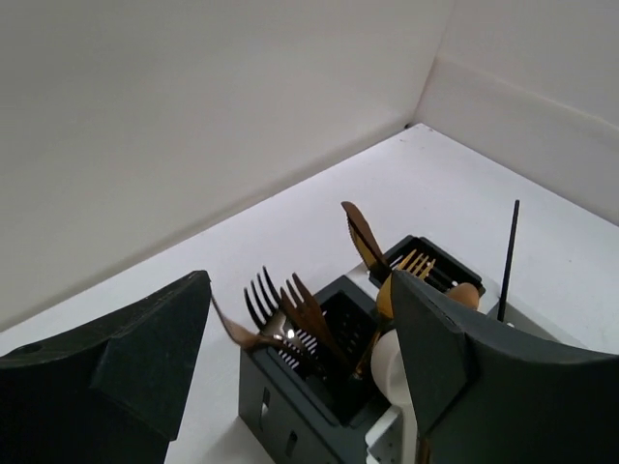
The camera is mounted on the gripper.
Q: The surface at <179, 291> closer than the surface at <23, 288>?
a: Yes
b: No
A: a: Yes
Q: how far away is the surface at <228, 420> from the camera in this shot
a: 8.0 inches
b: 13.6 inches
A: b: 13.6 inches
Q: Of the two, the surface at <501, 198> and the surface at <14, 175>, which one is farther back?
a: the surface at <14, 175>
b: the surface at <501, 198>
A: b: the surface at <501, 198>
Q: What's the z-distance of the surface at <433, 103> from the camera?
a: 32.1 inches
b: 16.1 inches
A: a: 32.1 inches
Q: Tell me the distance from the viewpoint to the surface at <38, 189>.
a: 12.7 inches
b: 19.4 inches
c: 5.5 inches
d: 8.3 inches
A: a: 12.7 inches
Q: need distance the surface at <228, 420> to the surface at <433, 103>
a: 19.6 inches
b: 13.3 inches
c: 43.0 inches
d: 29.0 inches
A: d: 29.0 inches
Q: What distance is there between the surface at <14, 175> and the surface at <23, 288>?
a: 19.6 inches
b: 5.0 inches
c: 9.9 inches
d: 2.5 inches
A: b: 5.0 inches
